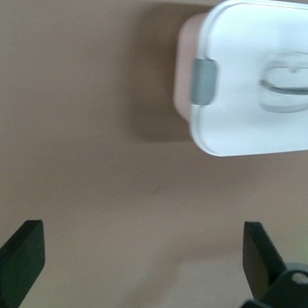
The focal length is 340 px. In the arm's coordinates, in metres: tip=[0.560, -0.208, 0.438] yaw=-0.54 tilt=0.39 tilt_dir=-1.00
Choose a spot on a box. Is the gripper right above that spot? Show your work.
Box: at (276, 77)
Going straight down, the gripper lands at: (65, 86)
Gap right in the image ≈ 0.303 m
Gap up in the image ≈ 0.017 m
Image right, in the arm's axes = (cos(yaw), sin(yaw)) = (cos(-0.54), sin(-0.54)) = (0.858, -0.514)
Image up, in the arm's axes = (-sin(yaw), cos(yaw)) = (0.514, 0.858)
Move = gap right · image right + gap up · image up = 0.303 · (0.858, -0.514) + 0.017 · (0.514, 0.858) = (0.269, -0.141) m
Goal = tip + move = (0.560, -0.208) + (0.269, -0.141) = (0.829, -0.349) m
Length of the move = √(0.269² + (-0.141)²) = 0.304 m
Lined up (within 0.02 m)? 0.304 ≥ 0.02, so no
